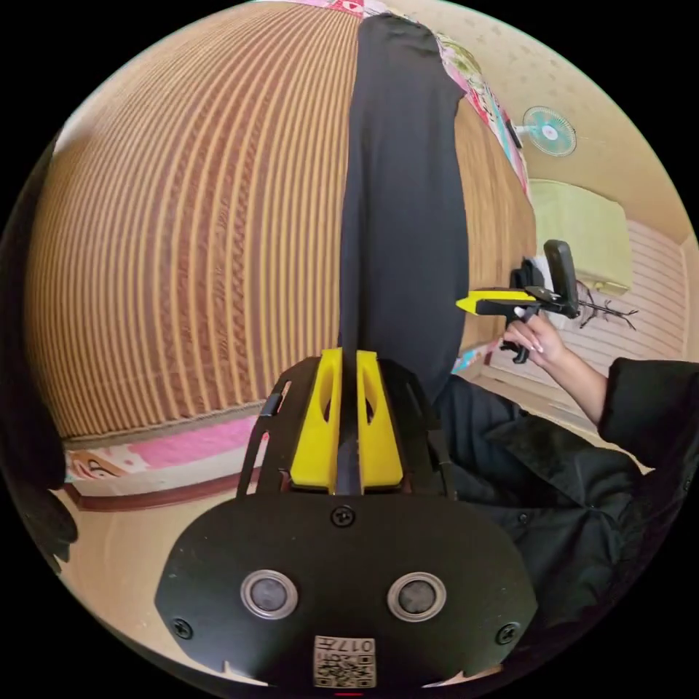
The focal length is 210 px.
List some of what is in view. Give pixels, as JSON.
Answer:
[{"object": "pale green cabinet", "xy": [582, 226]}, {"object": "striped bamboo mat", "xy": [189, 240]}, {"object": "black pants", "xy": [404, 218]}, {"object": "cartoon-print bedsheet", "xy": [167, 455]}, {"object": "wall fan", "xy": [550, 131]}]

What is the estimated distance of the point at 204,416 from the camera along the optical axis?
0.516 feet
